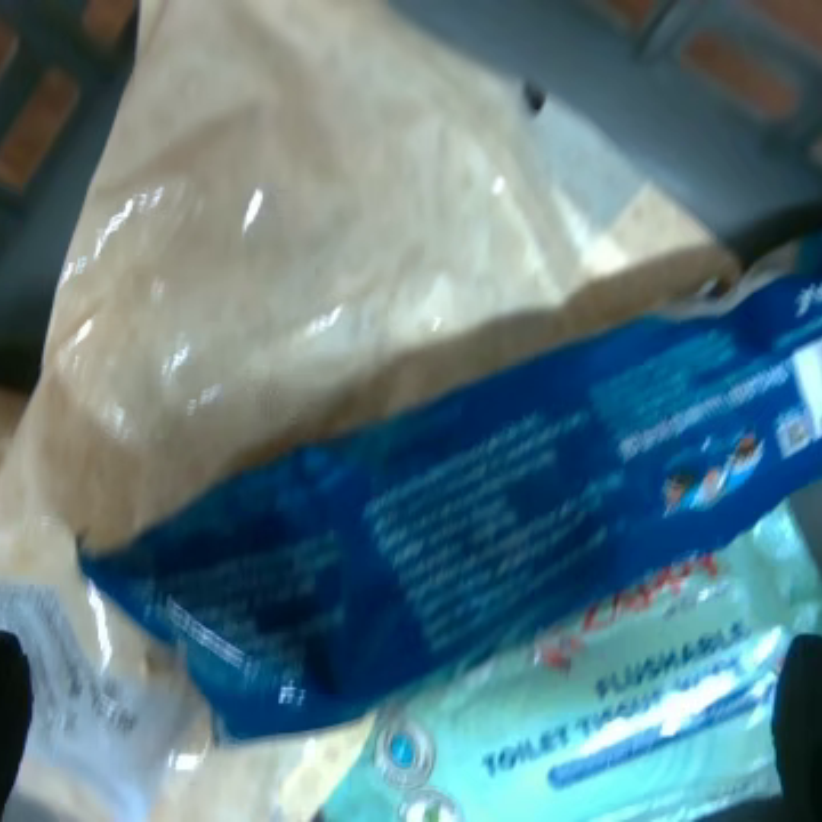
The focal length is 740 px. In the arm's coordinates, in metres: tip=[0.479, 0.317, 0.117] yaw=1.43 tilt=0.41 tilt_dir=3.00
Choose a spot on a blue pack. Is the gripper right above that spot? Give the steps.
Blue pack: pixel (384, 555)
Going straight down, the gripper lands at: (384, 589)
Error right in the picture ≈ -0.001 m
Error up in the picture ≈ 0.006 m
Picture right, in the arm's axes = (cos(yaw), sin(yaw)) = (cos(1.43), sin(1.43)) = (0.140, 0.990)
Picture up, in the arm's axes = (-sin(yaw), cos(yaw)) = (-0.990, 0.140)
Move = error right * picture right + error up * picture up = -0.001 * (0.140, 0.990) + 0.006 * (-0.990, 0.140) = (-0.006, 0.000) m
New position = tip + move = (0.479, 0.317) + (-0.006, 0.000) = (0.473, 0.317) m
Distance to move = sqrt((-0.006)^2 + 0.000^2) = 0.006 m
Lined up (within 0.02 m)? 0.006 < 0.02, so yes
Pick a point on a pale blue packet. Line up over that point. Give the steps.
Pale blue packet: pixel (603, 727)
Going straight down, the gripper lands at: (384, 589)
Error right in the picture ≈ 0.048 m
Error up in the picture ≈ -0.037 m
Picture right, in the arm's axes = (cos(yaw), sin(yaw)) = (cos(1.43), sin(1.43)) = (0.140, 0.990)
Picture up, in the arm's axes = (-sin(yaw), cos(yaw)) = (-0.990, 0.140)
Move = error right * picture right + error up * picture up = 0.048 * (0.140, 0.990) + (-0.037) * (-0.990, 0.140) = (0.043, 0.042) m
New position = tip + move = (0.479, 0.317) + (0.043, 0.042) = (0.522, 0.359) m
Distance to move = sqrt(0.043^2 + 0.042^2) = 0.060 m
Lined up already (within 0.02 m)? 0.060 >= 0.02, so no
